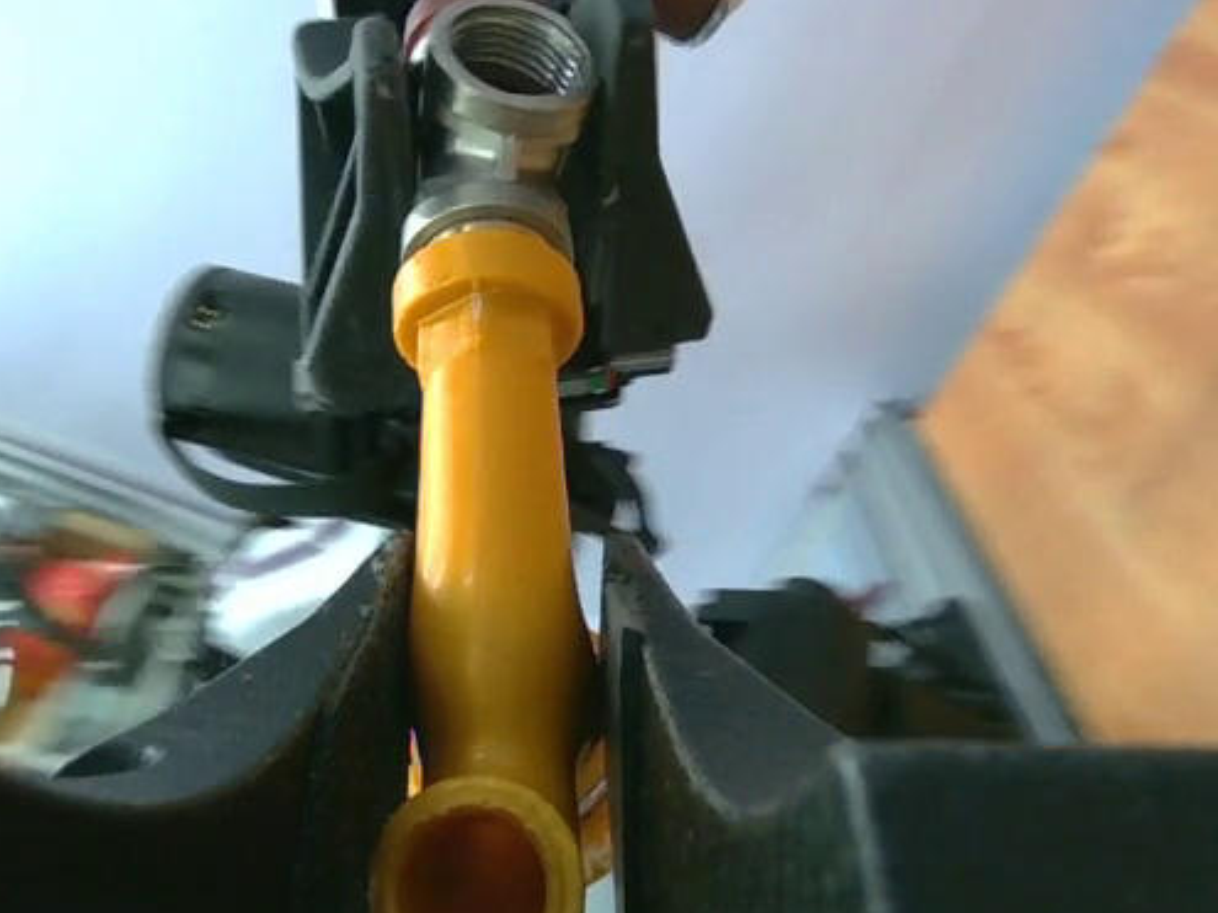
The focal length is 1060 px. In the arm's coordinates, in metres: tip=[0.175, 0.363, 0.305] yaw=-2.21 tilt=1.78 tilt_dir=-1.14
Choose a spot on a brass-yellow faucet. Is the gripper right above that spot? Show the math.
Brass-yellow faucet: at (495, 481)
Spot straight below the gripper: right of the image
Gap right in the image ~ 0.014 m, ignoring height (the point only appears left of the landing spot because of the viewpoint)
Gap up in the image ~ -0.008 m
Image right, in the arm's axes = (cos(yaw), sin(yaw)) = (cos(-2.21), sin(-2.21)) = (-0.597, -0.803)
Image up, in the arm's axes = (-sin(yaw), cos(yaw)) = (0.803, -0.597)
Move = gap right * image right + gap up * image up = 0.014 * (-0.597, -0.803) + (-0.008) * (0.803, -0.597) = (-0.015, -0.006) m
Target = tip + move = (0.175, 0.363) + (-0.015, -0.006) = (0.160, 0.357) m
Length of the move = sqrt((-0.015)**2 + (-0.006)**2) = 0.016 m
Lined up (within 0.02 m)? 0.016 < 0.02, so yes
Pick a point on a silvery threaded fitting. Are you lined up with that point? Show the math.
Silvery threaded fitting: at (505, 84)
Spot straight below the gripper: right of the image
Gap right in the image ~ 0.057 m, ignoring height (the point only appears left of the landing spot because of the viewpoint)
Gap up in the image ~ 0.044 m
Image right, in the arm's axes = (cos(yaw), sin(yaw)) = (cos(-2.21), sin(-2.21)) = (-0.597, -0.803)
Image up, in the arm's axes = (-sin(yaw), cos(yaw)) = (0.803, -0.597)
Move = gap right * image right + gap up * image up = 0.057 * (-0.597, -0.803) + 0.044 * (0.803, -0.597) = (0.001, -0.072) m
Target = tip + move = (0.175, 0.363) + (0.001, -0.072) = (0.176, 0.291) m
Length of the move = sqrt(0.001**2 + (-0.072)**2) = 0.072 m
Lined up (within 0.02 m)? 0.072 >= 0.02, so no
